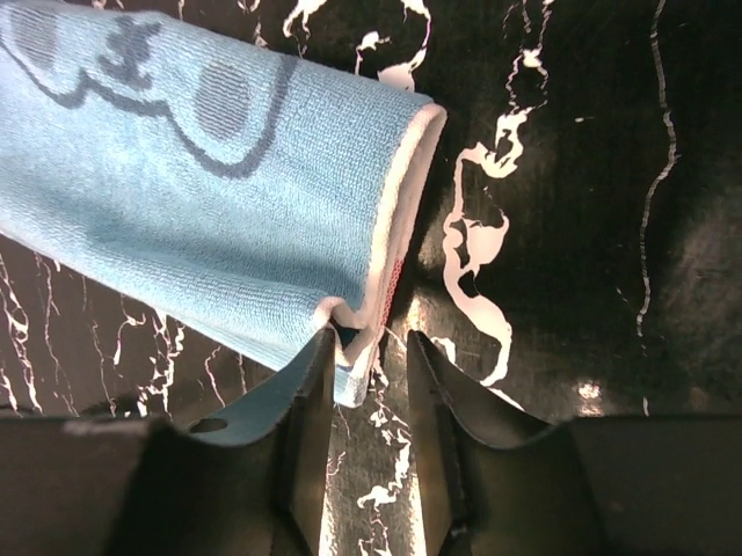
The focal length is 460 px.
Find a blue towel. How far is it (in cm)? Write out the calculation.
Pixel: (233, 182)
Endpoints: (149, 304), (231, 40)
Span in the image = √((231 − 149)² + (304 − 40)²) = 276 px
Real span ≈ 10.8 cm
Depth = focal length × real span / span in the image = 460 × 10.8 / 276 = 18.0 cm
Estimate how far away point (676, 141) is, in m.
0.13
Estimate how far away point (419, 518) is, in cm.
20.5
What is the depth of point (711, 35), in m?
0.12
